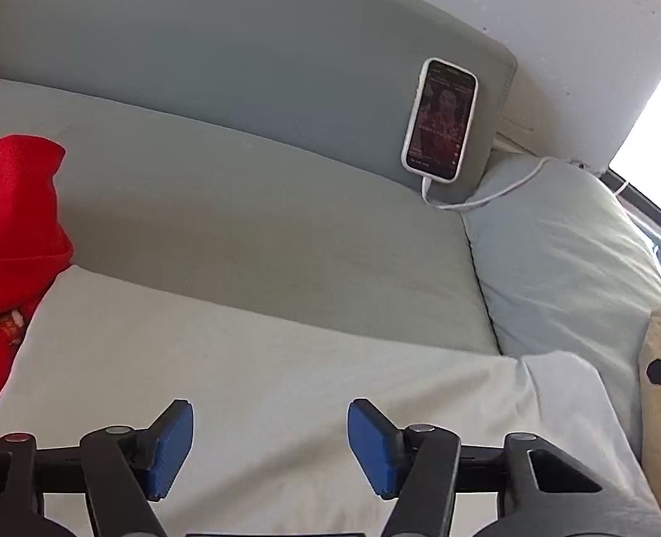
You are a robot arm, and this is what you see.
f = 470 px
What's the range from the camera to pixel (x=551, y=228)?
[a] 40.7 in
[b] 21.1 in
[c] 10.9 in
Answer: [b]
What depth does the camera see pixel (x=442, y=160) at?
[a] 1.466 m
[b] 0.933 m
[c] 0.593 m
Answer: [c]
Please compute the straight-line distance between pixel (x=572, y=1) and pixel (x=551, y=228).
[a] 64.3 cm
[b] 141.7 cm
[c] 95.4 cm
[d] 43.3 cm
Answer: [d]
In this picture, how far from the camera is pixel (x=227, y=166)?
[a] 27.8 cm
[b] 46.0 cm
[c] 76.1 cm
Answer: [b]
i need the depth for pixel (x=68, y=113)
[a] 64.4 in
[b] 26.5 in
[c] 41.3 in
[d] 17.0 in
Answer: [d]
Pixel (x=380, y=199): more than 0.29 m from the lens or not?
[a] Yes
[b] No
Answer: [a]
